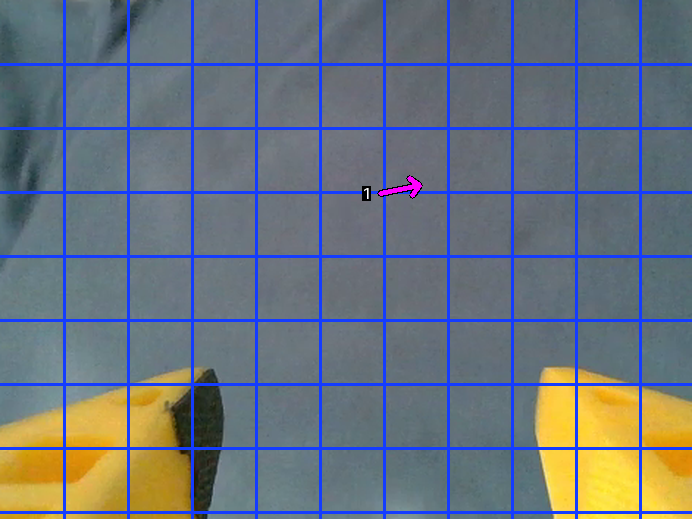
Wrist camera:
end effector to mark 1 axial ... 0.190 metres
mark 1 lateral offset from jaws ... right: 0.022 metres
